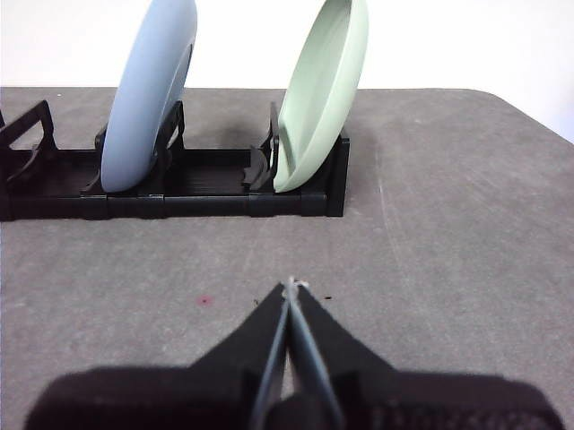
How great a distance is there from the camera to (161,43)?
0.291 metres

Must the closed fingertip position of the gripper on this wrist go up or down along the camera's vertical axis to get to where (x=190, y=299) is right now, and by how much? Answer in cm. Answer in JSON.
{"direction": "down", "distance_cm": 3.6}

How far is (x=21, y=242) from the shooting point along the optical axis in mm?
341

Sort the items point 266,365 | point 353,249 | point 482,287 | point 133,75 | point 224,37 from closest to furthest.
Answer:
point 266,365 < point 133,75 < point 482,287 < point 353,249 < point 224,37

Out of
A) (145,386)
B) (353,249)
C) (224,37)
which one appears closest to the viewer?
(145,386)

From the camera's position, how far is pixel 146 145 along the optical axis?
1.054ft

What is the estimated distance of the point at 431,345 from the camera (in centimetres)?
26.5

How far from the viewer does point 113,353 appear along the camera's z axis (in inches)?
9.92

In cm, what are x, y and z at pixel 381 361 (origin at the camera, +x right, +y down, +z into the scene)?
(1.8, 3.1, 8.4)

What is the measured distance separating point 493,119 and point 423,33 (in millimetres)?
197

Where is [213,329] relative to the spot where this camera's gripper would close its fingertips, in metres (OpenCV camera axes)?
(-0.054, 0.051, 0.137)

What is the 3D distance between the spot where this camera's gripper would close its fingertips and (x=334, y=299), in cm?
17.0

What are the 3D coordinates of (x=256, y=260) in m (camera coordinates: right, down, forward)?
(-0.031, 0.038, 0.332)

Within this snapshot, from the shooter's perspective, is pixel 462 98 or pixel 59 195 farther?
pixel 462 98

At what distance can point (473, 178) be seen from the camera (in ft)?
1.511

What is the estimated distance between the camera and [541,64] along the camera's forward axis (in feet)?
2.392

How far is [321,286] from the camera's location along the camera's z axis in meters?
0.308

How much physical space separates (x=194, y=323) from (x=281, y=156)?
21.9 centimetres

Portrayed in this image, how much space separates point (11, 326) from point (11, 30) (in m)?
0.606

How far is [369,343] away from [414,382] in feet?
0.717

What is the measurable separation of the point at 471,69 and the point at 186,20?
587mm

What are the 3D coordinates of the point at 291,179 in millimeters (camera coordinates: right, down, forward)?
(-2, -29, 346)

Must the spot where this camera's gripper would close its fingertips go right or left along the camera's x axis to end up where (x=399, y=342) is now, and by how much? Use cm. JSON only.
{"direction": "right", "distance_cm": 6.9}

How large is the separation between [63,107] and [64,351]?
1.587 ft

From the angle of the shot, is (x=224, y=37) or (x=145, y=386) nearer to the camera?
(x=145, y=386)

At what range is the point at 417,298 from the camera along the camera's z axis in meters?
0.299

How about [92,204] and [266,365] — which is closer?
[266,365]
